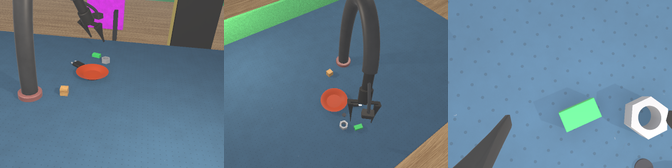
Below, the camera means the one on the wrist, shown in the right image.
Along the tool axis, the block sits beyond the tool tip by 2.5 in.
